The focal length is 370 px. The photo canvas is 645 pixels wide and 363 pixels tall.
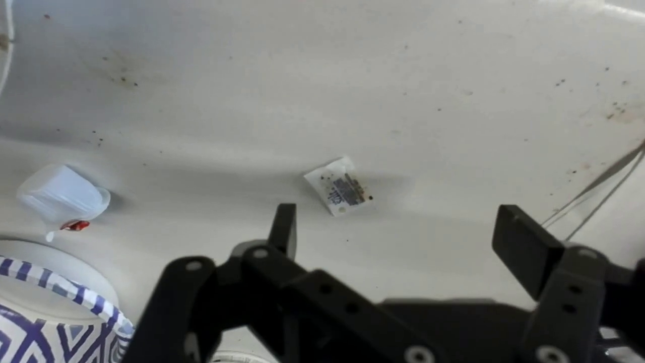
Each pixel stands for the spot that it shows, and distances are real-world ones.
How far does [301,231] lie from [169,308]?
144mm

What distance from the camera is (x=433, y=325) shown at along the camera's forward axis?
0.087 m

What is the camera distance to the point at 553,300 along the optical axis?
0.086 metres

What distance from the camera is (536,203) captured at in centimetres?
21.1

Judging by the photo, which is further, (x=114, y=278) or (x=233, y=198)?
(x=114, y=278)

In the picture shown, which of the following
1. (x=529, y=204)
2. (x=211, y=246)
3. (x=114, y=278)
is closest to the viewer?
(x=529, y=204)

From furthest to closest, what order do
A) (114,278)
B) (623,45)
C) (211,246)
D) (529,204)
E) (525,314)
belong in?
(114,278)
(211,246)
(529,204)
(623,45)
(525,314)

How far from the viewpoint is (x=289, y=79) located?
0.547 ft

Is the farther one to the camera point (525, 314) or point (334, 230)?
point (334, 230)

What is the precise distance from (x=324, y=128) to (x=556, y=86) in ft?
0.350

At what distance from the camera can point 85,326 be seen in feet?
0.991

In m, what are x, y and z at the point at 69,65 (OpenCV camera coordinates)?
(-0.114, -0.053, 0.165)

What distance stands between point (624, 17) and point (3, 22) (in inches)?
9.91

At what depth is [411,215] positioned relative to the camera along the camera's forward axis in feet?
0.725

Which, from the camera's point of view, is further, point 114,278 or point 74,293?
point 114,278

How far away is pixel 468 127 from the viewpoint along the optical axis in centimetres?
18.0

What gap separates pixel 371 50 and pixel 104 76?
12.1 centimetres

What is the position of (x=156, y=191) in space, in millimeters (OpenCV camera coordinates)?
(-97, 5, 214)

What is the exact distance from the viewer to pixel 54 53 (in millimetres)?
162

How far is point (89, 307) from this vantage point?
0.226 m

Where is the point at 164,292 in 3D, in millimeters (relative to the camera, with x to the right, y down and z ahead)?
(-42, 29, 97)

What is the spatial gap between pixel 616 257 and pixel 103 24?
12.36 inches

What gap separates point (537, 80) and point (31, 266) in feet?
0.912
